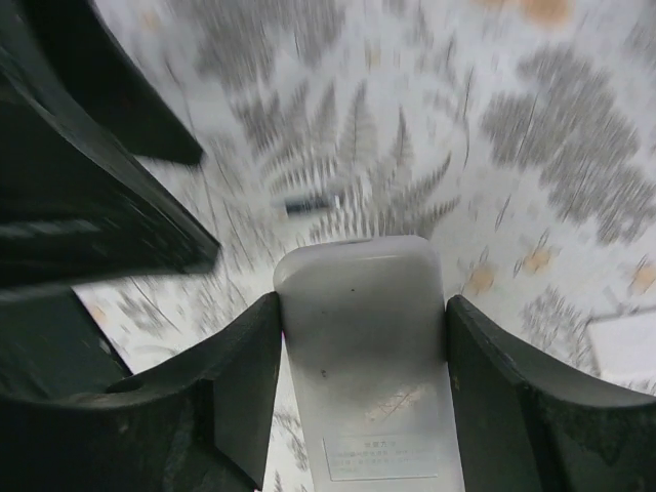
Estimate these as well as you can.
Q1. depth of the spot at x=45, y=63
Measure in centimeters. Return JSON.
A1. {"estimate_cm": 12.2}

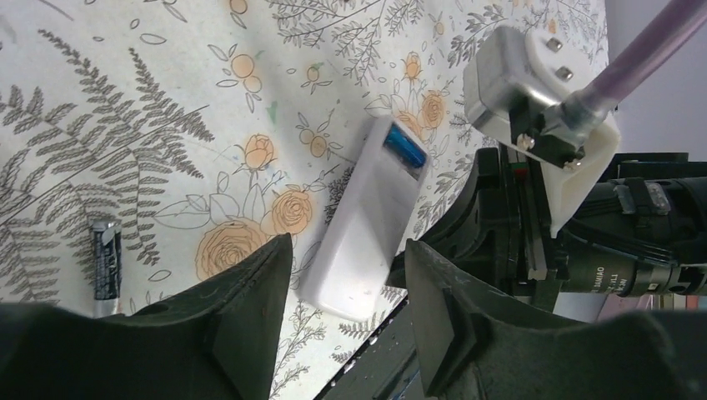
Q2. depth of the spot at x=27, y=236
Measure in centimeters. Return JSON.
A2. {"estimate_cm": 13.4}

